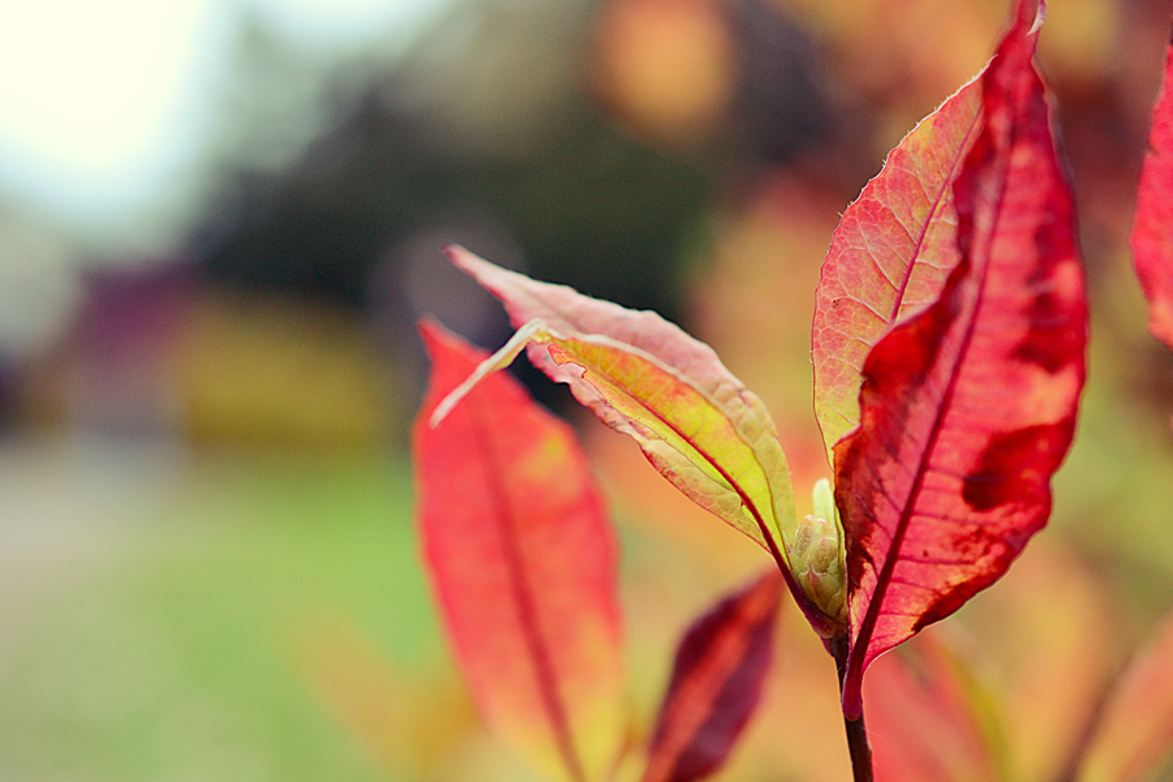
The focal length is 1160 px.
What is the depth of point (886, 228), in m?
0.098
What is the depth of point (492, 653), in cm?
14.3
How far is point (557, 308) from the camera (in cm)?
11.0
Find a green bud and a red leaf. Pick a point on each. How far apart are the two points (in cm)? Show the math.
Green bud: at (821, 554), depth ≈ 10.3 cm
Red leaf: at (671, 419), depth ≈ 10.2 cm
Gap in the image plane ≈ 1.8 cm
Depth gap = 10.3 - 10.2 = 0.1 cm
Distance = √(gap in the image plane² + depth gap²) = √(1.8² + 0.1²) = 1.8 cm
